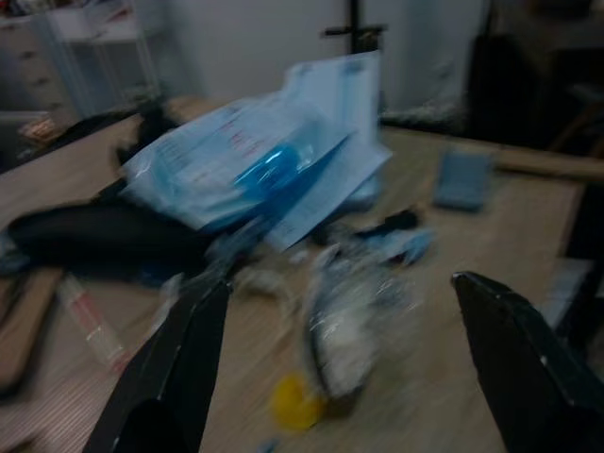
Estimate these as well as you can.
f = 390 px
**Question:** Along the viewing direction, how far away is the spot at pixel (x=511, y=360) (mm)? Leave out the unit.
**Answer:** 79

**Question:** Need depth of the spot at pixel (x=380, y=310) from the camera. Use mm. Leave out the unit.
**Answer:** 252

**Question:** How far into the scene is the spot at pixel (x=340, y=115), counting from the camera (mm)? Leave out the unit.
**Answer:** 399

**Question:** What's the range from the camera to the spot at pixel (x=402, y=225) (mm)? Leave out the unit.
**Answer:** 329

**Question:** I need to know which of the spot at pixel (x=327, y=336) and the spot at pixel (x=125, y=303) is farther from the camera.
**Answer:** spot at pixel (x=125, y=303)

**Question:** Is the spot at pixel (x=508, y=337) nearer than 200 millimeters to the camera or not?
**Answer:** Yes.

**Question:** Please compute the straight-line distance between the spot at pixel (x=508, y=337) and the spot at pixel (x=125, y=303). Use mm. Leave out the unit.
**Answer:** 293

